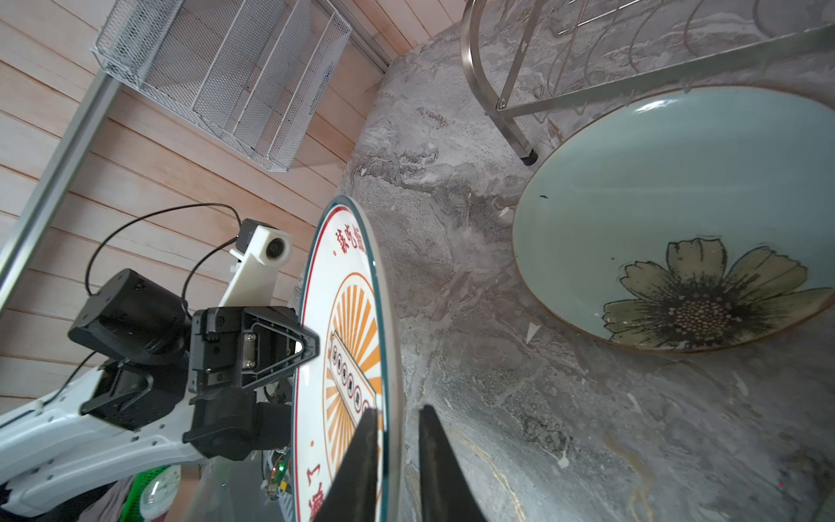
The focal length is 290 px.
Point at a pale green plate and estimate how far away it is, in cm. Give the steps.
Position in the image: (674, 222)
Edge pixels: (674, 92), (674, 349)
Span in pixels = 349 − 92 = 257 px
Actual span ≈ 19.5 cm
Depth = focal length × actual span ÷ span in pixels = 290 × 19.5 ÷ 257 = 22.0 cm
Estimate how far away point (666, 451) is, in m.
0.19
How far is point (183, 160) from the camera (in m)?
0.61
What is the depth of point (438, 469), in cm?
6.8
